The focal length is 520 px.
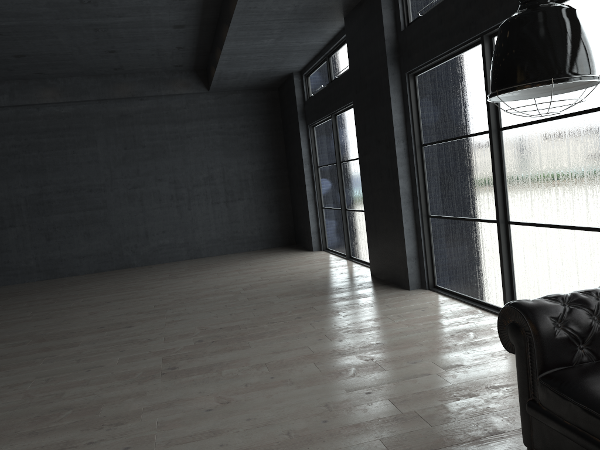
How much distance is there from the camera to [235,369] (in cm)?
440

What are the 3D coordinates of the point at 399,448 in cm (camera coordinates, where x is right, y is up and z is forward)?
(55, -126, 285)

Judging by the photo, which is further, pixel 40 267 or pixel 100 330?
pixel 40 267

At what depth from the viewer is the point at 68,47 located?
9163 millimetres

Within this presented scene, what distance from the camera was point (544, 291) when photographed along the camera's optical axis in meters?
4.50

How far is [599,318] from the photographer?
8.45 ft

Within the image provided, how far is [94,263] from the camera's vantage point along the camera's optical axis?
11.7 metres

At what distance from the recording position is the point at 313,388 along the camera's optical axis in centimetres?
382

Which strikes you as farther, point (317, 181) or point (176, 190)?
point (176, 190)

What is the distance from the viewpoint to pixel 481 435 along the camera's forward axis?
289 centimetres

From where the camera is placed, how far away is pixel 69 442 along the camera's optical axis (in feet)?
11.1

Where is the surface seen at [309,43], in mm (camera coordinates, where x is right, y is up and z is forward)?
(153, 2976, 8781)

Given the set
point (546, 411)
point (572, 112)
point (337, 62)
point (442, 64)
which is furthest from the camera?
point (337, 62)

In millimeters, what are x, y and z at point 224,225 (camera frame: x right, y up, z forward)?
(-1802, -132, 12337)

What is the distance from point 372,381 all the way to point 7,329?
17.8ft

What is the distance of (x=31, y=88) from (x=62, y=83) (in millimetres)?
619

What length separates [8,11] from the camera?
7.25m

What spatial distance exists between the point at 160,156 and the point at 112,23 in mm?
4065

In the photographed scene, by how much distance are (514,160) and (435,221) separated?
67.0 inches

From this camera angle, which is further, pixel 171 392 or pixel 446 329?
pixel 446 329

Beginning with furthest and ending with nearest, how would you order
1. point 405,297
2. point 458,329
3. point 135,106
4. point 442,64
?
point 135,106, point 405,297, point 442,64, point 458,329

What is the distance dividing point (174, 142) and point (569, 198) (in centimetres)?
951

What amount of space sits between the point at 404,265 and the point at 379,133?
1.75 m
